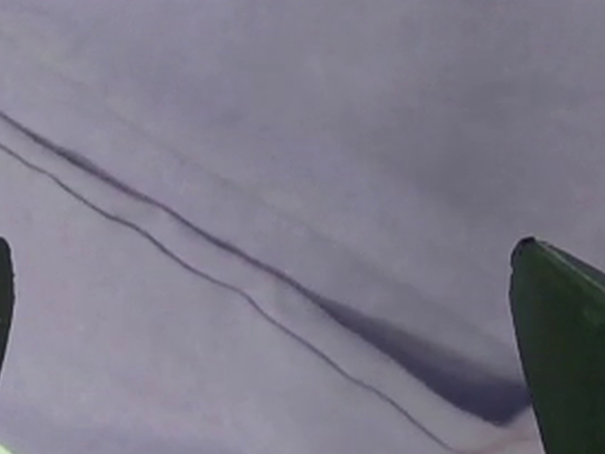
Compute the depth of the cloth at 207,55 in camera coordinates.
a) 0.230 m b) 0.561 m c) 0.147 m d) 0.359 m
a) 0.230 m
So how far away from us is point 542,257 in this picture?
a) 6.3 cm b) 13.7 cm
b) 13.7 cm
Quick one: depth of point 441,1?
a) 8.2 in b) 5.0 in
a) 8.2 in
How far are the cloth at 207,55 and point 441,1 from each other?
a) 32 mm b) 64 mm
b) 64 mm
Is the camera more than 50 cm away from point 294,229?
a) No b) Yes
a) No
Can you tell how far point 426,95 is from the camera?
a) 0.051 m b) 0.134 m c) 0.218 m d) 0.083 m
c) 0.218 m
